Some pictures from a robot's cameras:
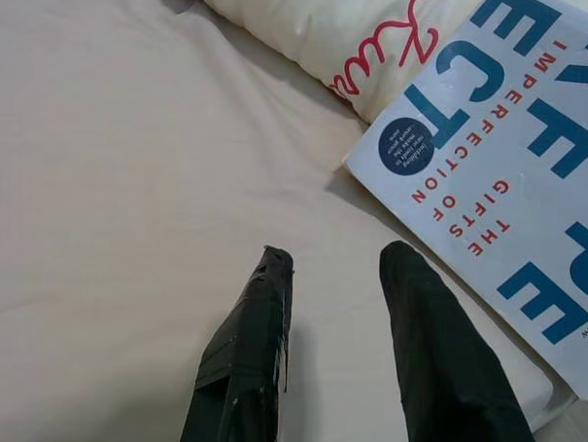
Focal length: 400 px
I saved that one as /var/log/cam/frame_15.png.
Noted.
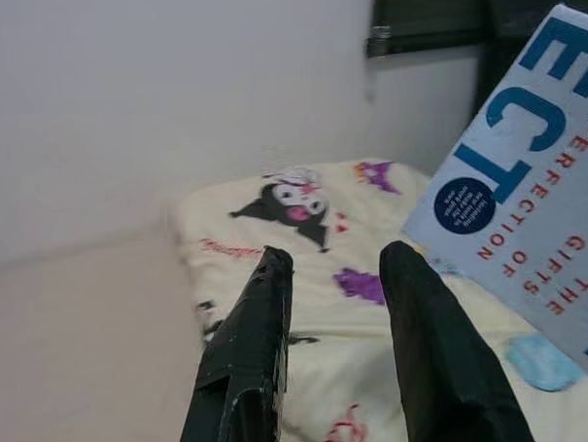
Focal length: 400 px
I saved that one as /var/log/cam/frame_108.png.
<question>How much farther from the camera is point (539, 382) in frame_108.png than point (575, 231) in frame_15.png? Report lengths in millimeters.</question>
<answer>233 millimetres</answer>
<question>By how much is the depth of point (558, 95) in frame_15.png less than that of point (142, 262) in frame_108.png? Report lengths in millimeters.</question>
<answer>582 millimetres</answer>
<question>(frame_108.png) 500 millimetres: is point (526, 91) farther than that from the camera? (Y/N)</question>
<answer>N</answer>
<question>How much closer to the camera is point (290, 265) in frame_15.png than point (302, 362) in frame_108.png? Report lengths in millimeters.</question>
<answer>384 millimetres</answer>
